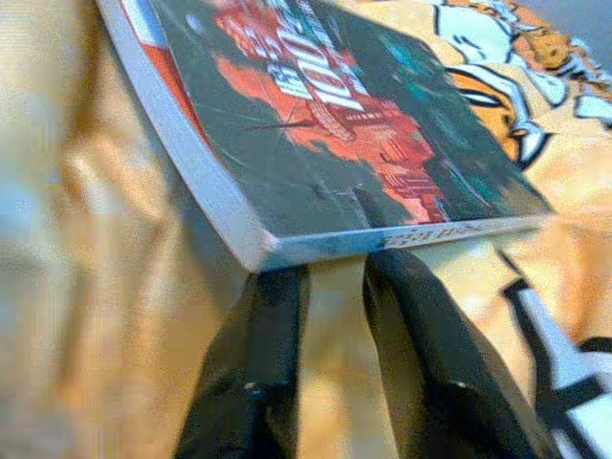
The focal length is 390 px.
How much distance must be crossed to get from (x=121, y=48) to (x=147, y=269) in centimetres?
6.6

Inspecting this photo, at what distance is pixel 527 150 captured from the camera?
0.785 ft

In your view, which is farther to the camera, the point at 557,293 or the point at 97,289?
the point at 557,293

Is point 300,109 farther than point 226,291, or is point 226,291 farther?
point 300,109

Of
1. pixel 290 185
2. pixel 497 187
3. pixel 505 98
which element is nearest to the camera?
pixel 290 185

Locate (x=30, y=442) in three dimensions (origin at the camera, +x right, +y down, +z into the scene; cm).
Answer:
(-5.9, 4.7, 8.2)

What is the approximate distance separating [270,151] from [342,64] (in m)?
0.082

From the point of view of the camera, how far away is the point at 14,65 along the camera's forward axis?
0.099 m

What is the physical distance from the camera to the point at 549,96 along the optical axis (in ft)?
1.126

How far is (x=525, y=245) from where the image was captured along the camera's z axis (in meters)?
0.169

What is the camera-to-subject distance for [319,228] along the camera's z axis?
9.0cm

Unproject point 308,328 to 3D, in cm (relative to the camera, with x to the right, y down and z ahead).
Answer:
(0.0, 2.7, 9.8)

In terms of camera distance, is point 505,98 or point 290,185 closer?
point 290,185

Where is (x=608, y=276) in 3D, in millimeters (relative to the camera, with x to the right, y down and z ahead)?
(133, 23, 169)

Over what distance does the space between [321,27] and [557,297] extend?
152 mm

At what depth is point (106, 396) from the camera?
0.088m

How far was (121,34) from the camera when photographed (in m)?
0.111

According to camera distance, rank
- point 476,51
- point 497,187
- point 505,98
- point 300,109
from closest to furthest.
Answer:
point 300,109 → point 497,187 → point 505,98 → point 476,51

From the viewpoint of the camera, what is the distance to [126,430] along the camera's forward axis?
0.087 m

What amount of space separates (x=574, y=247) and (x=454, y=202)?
8.7 cm

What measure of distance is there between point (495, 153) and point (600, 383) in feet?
0.412

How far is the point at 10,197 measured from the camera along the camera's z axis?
89 millimetres
